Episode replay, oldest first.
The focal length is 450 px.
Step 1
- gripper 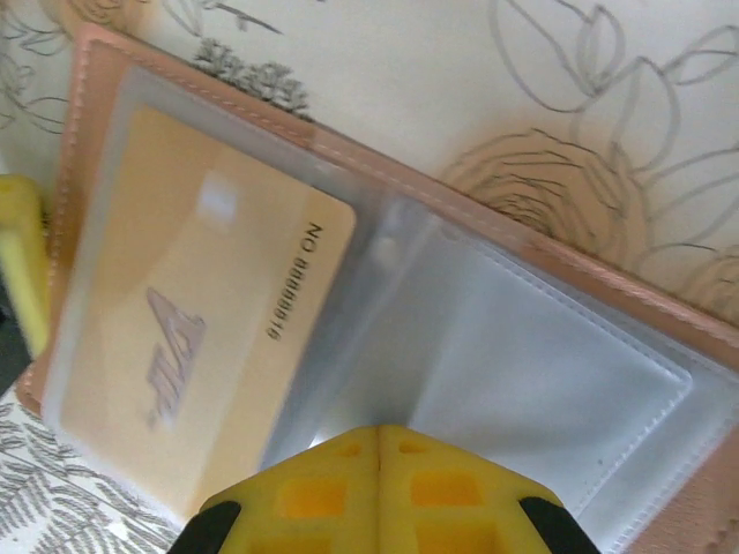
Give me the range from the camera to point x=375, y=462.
About 7.5 cm.
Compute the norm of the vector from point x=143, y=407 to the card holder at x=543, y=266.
About 10.3 cm.
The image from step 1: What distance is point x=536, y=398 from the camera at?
About 8.8 cm.
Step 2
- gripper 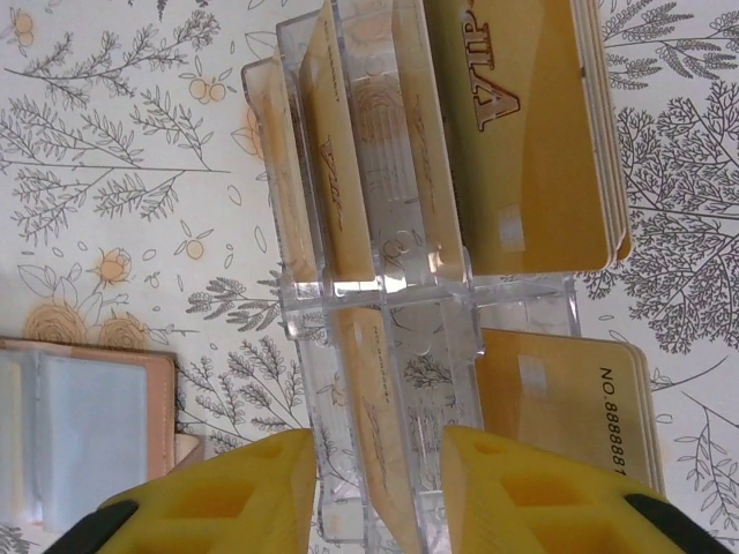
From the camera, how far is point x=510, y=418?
About 11.9 cm.
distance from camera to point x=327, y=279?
About 16.9 cm.
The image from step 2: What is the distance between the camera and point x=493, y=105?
About 10.4 cm.
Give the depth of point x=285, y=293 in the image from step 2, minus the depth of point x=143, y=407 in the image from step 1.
9.9 cm.
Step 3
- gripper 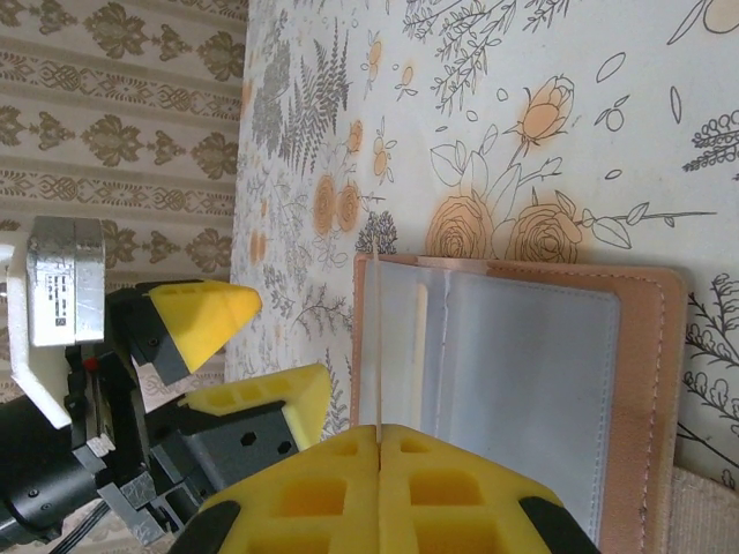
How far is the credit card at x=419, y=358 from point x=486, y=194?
About 7.1 cm.
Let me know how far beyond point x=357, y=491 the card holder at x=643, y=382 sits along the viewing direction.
About 3.1 cm.
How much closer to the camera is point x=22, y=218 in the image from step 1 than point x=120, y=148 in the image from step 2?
13.6 cm.
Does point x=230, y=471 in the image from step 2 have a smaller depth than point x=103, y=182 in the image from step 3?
Yep.
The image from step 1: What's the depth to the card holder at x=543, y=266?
About 8.3 cm.
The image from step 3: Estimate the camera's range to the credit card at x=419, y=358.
About 18.3 cm.
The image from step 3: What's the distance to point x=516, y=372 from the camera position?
About 13.3 cm.
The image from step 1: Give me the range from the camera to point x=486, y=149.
About 8.3 cm.
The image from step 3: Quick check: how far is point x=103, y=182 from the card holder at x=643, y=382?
About 68.8 cm.
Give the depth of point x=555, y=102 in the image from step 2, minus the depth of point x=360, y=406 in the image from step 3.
-14.6 cm.
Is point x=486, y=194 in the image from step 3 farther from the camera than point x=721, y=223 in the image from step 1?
Yep.
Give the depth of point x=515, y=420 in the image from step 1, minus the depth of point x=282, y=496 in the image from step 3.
2.1 cm.
